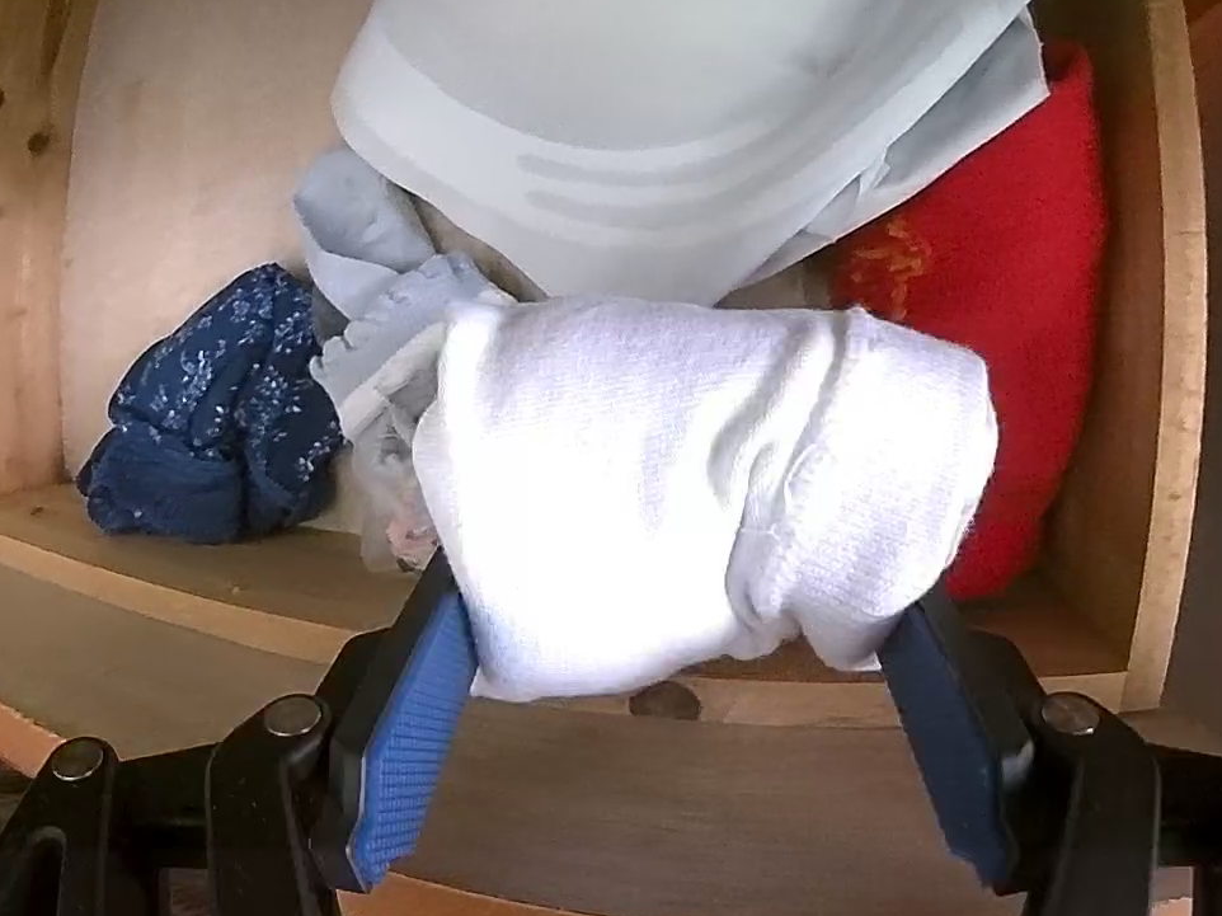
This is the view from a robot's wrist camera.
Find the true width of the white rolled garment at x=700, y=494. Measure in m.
Around 0.044 m, I'd say.

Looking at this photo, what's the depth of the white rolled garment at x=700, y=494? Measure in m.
I'd say 0.089 m.

